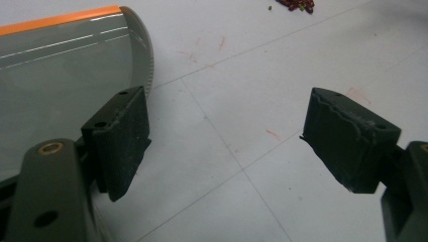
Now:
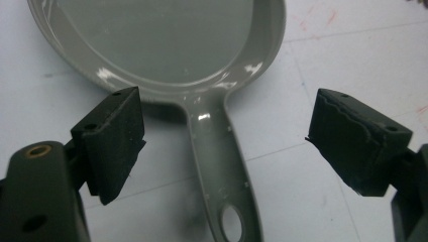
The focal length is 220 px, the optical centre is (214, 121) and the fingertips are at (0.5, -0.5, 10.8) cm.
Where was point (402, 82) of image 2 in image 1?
[310, 84]
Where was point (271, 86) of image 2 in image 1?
[168, 131]
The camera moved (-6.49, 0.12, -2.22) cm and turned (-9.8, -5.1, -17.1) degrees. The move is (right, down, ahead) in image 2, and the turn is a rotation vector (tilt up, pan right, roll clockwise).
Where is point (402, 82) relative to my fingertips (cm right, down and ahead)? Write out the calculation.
Same point in image 1: (310, 84)
Lens distortion: small
Without the rotation = (310, 84) rotated by (9.8, 5.1, 17.1) degrees = (351, 78)
Parallax in x = 351 - 402 = -51 px
Pixels from centre = 351 - 214 = 137 px
Depth = (focal length · move right - pixels from centre · move ahead) / parallax = (220 · (-6.49) - 137 · (-2.22)) / (-51) = (-1427.8 - (-304.14)) / (-51) = -1123.66 / (-51) = 22.0 cm
Right of the camera ≈ 19.0 cm
Down from the camera ≈ -4.0 cm
From the fingertips = (right, down, depth) - fingertips = (19.0, -4.0, 22.0) - (0.5, -0.5, 10.8) = (18.5, -3.5, 11.2) cm
Between the fingers? no
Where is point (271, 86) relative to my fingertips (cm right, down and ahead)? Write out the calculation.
Same point in image 1: (168, 131)
Lens distortion: small
Without the rotation = (168, 131) rotated by (9.8, 5.1, 17.1) degrees = (192, 83)
Parallax in x = 192 - 271 = -79 px
Pixels from centre = 192 - 214 = -22 px
Depth = (focal length · move right - pixels from centre · move ahead) / parallax = (220 · (-6.49) - (-22) · (-2.22)) / (-79) = (-1427.8 - 48.84) / (-79) = -1476.64 / (-79) = 18.7 cm
Right of the camera = (x - centre x) · depth / focal length = (271 - 214) · 18.7 / 220 = 4.8 cm
Down from the camera = (y - centre y) · depth / focal length = (86 - 121) · 18.7 / 220 = -3.0 cm
From the fingertips = (right, down, depth) - fingertips = (4.8, -3.0, 18.7) - (0.5, -0.5, 10.8) = (4.3, -2.5, 7.9) cm
Between the fingers? no
